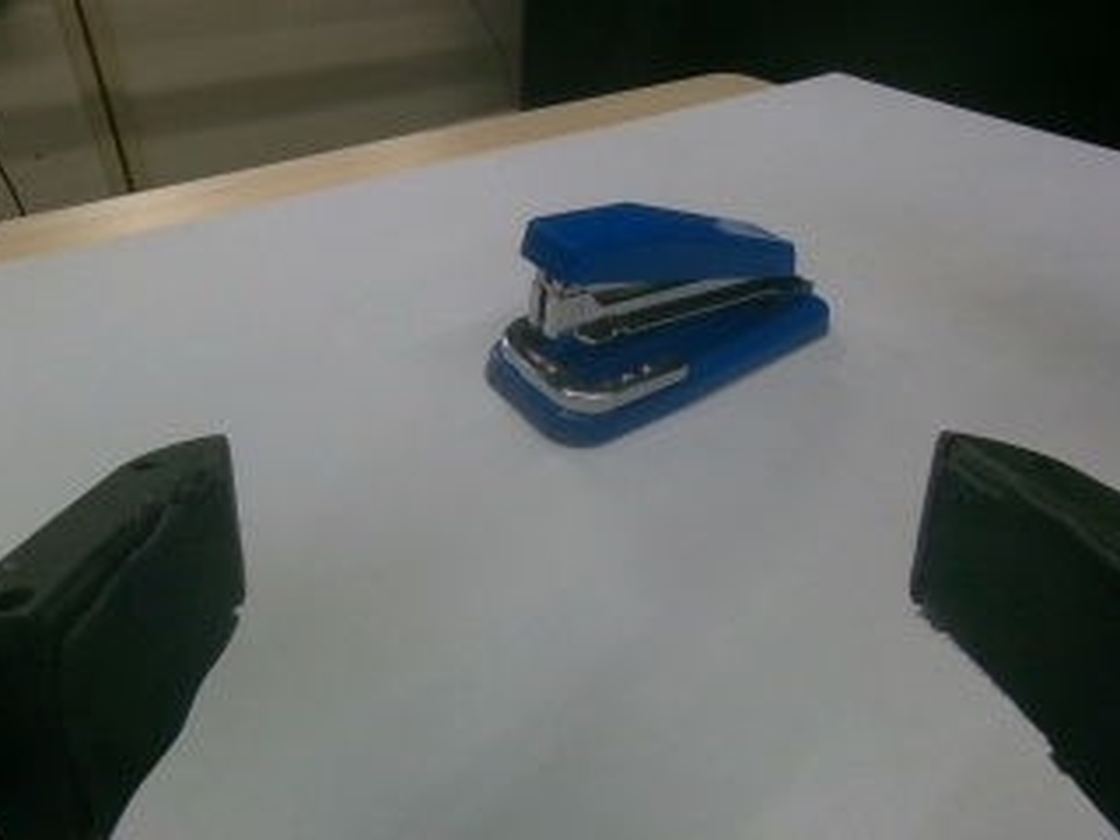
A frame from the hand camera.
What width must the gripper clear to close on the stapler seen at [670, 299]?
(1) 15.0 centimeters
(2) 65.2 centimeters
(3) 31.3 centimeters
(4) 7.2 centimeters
4
